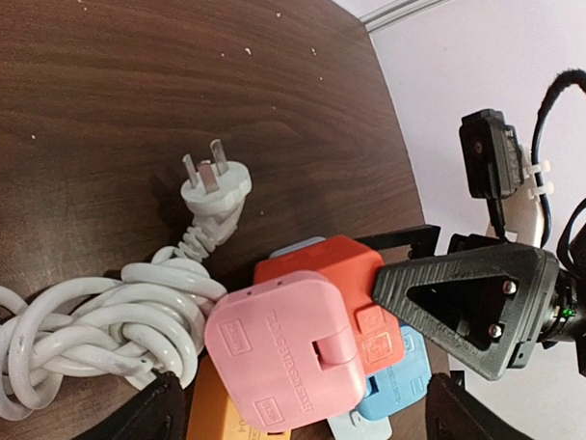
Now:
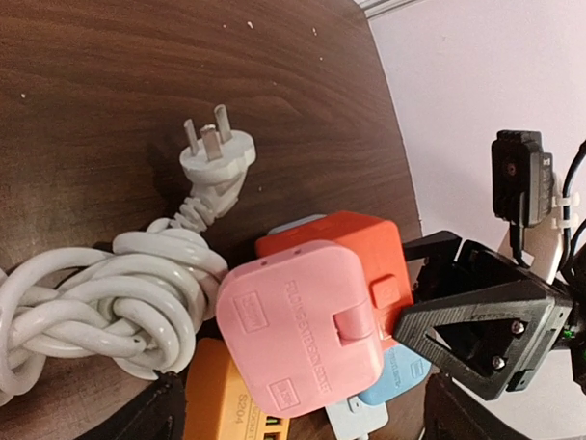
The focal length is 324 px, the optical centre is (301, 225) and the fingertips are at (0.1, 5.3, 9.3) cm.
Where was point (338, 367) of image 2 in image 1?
[319, 389]
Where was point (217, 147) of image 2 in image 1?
[213, 180]
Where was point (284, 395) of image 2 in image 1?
[269, 412]
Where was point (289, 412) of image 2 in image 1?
[275, 427]
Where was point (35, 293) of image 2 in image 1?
[52, 320]
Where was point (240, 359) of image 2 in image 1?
[227, 379]
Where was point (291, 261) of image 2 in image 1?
[272, 292]
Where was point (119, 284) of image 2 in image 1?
[127, 311]
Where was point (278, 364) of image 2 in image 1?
[261, 384]
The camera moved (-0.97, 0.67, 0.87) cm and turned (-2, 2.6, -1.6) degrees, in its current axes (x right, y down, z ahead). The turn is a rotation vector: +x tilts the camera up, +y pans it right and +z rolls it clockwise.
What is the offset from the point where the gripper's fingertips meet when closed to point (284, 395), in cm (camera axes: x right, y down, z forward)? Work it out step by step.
In image 1: (269, 412)
Lens distortion: too large to triangulate
Depth by eye ≈ 11.1 cm
Right of the camera ≈ -0.6 cm
Down from the camera ≈ 6.4 cm
Offset = (right, down, depth) − fingertips = (-0.6, 6.4, 11.1) − (0.1, 5.3, 9.3) = (-0.7, 1.1, 1.8) cm
Between the fingers? maybe
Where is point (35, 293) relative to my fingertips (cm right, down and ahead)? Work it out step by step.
In image 1: (52, 320)
Lens distortion: too large to triangulate
Depth by eye ≈ 7.8 cm
Right of the camera ≈ -8.4 cm
Down from the camera ≈ 2.2 cm
Offset = (right, down, depth) − fingertips = (-8.4, 2.2, 7.8) − (0.1, 5.3, 9.3) = (-8.5, -3.1, -1.5) cm
Between the fingers? no
